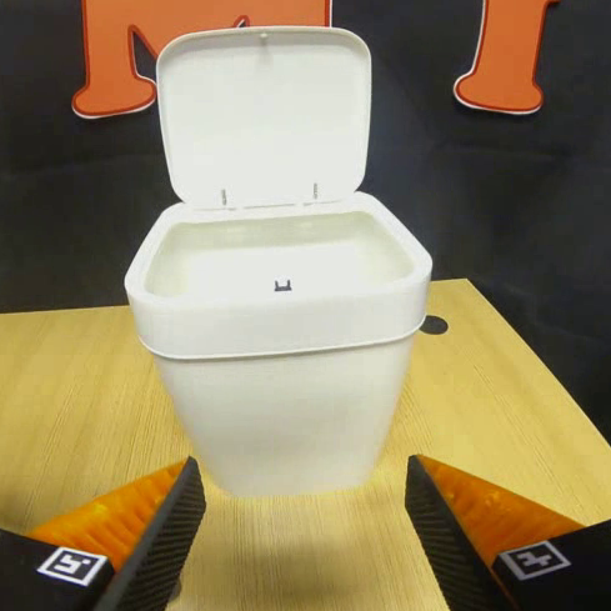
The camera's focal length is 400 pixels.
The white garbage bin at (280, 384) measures 0.198m across.
